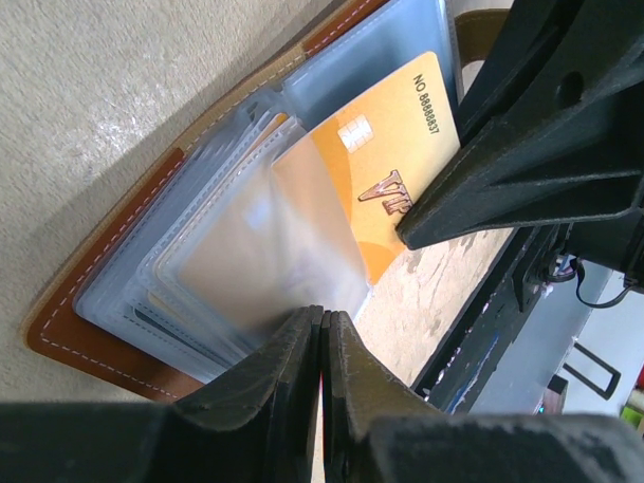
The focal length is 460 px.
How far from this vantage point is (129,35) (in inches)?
3.99

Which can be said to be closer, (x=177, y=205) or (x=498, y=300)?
(x=177, y=205)

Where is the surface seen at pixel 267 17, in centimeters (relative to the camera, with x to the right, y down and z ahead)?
(-1.5, -6.1, 12.5)

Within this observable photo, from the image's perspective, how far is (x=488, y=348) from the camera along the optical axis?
1.326 ft

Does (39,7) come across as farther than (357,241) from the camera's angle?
No

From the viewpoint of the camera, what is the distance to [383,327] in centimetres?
24.8

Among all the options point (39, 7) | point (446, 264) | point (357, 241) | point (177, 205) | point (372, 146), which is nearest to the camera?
point (39, 7)

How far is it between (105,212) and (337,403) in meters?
0.074

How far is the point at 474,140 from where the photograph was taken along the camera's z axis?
14.0 cm

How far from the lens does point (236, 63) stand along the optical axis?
0.123 m

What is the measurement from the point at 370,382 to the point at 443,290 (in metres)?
0.219

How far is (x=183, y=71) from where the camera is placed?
11.3cm

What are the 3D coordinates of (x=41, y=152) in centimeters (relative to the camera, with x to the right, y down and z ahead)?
(-5.9, -1.9, 9.7)

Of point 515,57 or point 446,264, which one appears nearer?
point 515,57

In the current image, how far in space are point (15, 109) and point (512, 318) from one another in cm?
43.0

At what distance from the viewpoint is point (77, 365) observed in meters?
0.113

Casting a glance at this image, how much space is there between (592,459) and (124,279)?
96 mm

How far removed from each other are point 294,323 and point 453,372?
274mm

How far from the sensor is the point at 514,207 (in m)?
0.161

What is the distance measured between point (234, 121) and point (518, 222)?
105 millimetres

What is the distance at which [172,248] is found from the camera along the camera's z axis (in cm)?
10.4

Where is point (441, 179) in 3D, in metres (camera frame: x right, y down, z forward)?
(0.040, -0.021, 0.150)

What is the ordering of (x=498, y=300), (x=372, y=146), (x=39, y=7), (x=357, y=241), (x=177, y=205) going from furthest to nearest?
(x=498, y=300) > (x=357, y=241) > (x=372, y=146) > (x=177, y=205) > (x=39, y=7)
